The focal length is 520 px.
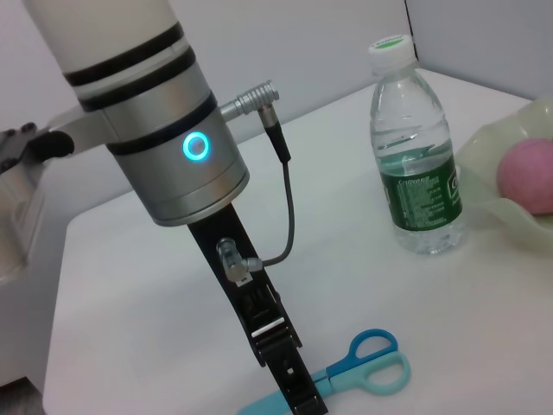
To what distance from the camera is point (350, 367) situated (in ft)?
1.194

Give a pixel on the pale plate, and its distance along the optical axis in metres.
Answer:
(480, 164), 0.463 metres

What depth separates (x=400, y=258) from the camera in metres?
0.457

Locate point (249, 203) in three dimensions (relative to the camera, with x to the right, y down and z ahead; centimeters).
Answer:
(-4.0, -0.6, 63.9)

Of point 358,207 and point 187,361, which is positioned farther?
point 358,207

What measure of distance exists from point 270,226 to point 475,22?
37.7cm

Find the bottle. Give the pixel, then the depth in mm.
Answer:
(416, 147), 396 mm

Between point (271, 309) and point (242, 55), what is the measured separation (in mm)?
556

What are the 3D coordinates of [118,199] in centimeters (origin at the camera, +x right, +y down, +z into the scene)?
(-24.5, -1.4, 78.8)

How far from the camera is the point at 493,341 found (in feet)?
1.155

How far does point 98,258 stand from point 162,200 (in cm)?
41.9

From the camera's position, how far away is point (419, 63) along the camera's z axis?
85.9 cm

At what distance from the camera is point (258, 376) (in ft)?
1.294

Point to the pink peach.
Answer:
(527,173)

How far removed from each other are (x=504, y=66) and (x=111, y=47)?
566mm

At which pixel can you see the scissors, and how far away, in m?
[367,371], 0.359 m

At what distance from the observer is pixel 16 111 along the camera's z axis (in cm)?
70.7

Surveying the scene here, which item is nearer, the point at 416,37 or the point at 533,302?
the point at 533,302

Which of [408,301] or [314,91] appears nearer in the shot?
[408,301]

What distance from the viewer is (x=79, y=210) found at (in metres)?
0.786

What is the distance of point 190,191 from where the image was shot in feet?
0.857
